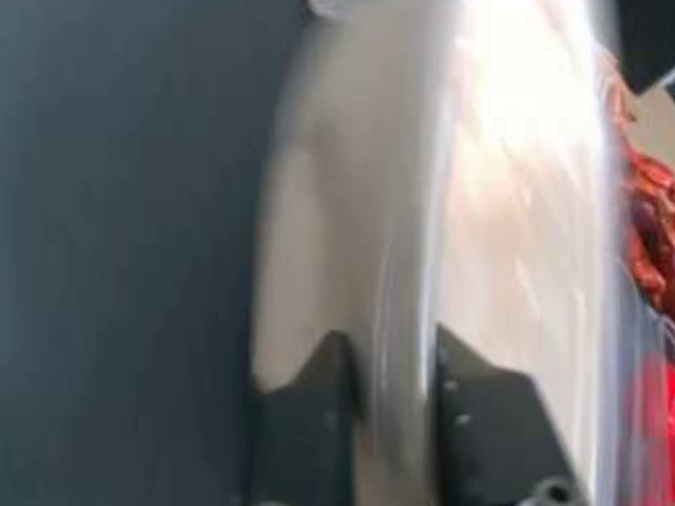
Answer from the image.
> Tell me which of the bowl seen at (x=505, y=172) and the surface at (x=261, y=80) sits nearer to the lens.
the bowl seen at (x=505, y=172)
> Tell me which of the surface at (x=612, y=24) and the surface at (x=174, y=43) sits nearer to the lens.
the surface at (x=174, y=43)
> Tell me which of the surface at (x=149, y=363) and the surface at (x=622, y=38) sits nearer to the lens.
the surface at (x=149, y=363)
> Tell me which of the surface at (x=493, y=490) and the surface at (x=350, y=295) sits nearer to the lens.
the surface at (x=493, y=490)
> How much distance lies between the surface at (x=622, y=38) and the bowl seen at (x=505, y=172), point to point? Measure in m. Roughly is fine.
approx. 0.43 m
> Estimate, in the real 3D scene, the distance from the surface at (x=261, y=80) to the surface at (x=493, y=490). Measure in m. Roughly is fine.
approx. 0.17 m
